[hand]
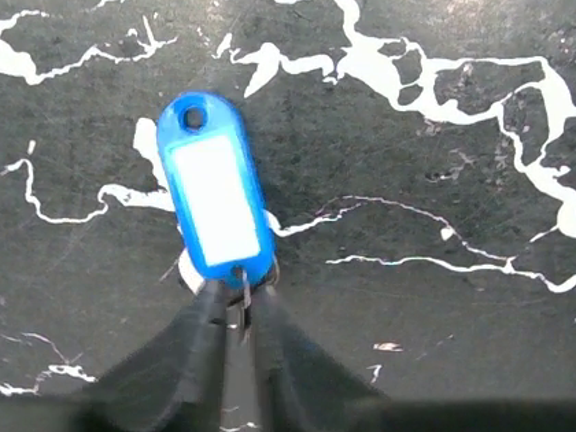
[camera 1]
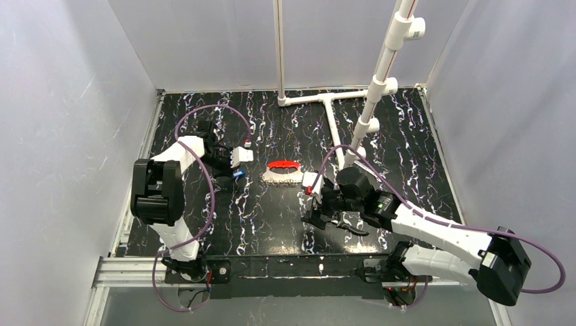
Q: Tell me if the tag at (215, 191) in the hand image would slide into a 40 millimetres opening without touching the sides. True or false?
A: true
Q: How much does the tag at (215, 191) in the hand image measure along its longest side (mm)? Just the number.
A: 49
